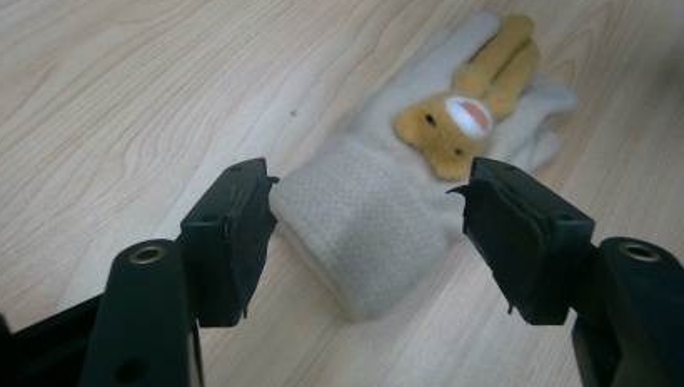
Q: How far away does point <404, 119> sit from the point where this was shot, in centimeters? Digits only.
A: 16.3
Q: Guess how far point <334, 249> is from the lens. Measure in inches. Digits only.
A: 5.8
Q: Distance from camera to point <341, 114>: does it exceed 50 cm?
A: no
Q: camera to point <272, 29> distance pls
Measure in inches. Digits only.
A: 9.2
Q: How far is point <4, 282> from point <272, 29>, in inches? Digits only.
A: 7.7
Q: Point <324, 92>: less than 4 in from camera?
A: no
